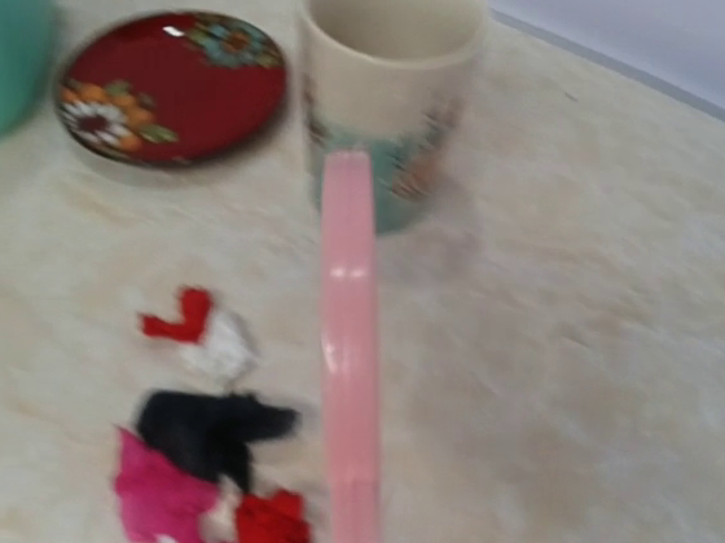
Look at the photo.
<question>Depth to point (466, 144), please. Measure in millimetres.</question>
<answer>448mm</answer>
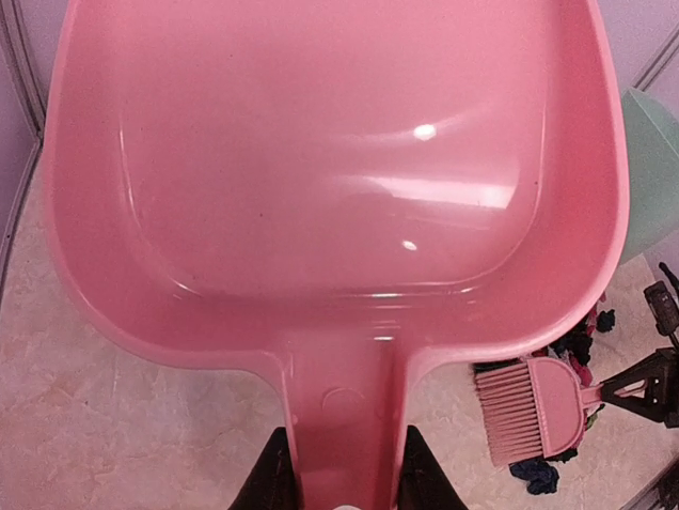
<question>Depth to point (369, 36), please. Measure in millimetres.</question>
<answer>91mm</answer>
